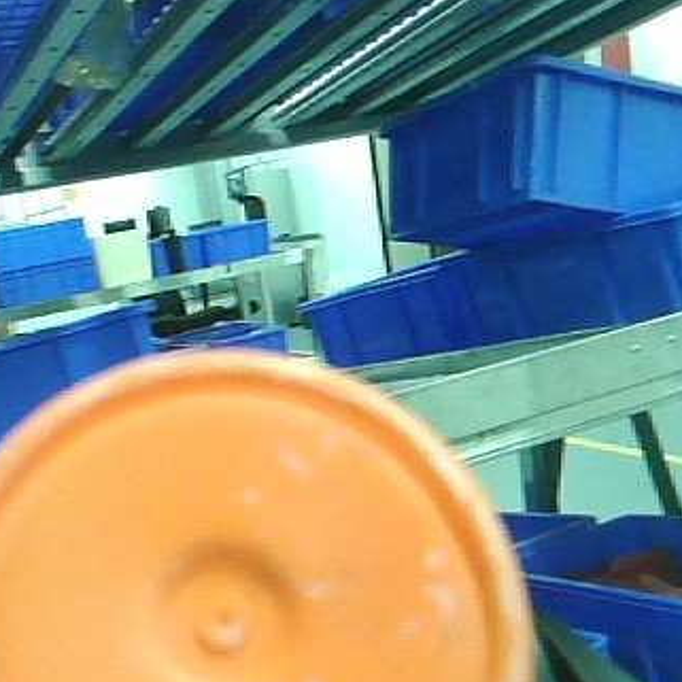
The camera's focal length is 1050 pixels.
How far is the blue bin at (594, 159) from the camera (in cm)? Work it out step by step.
Actual size ≈ 20.5 cm
Opposite edges: (577, 63), (605, 220)
Size in the image = √((605 - 577)² + (220 - 63)²) = 159 px
Distance = focal length × actual size / size in the image = 1050 × 20.5 / 159 = 135.4 cm
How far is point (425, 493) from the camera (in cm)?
8.1
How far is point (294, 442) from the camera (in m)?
0.082
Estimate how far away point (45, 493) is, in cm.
8.0
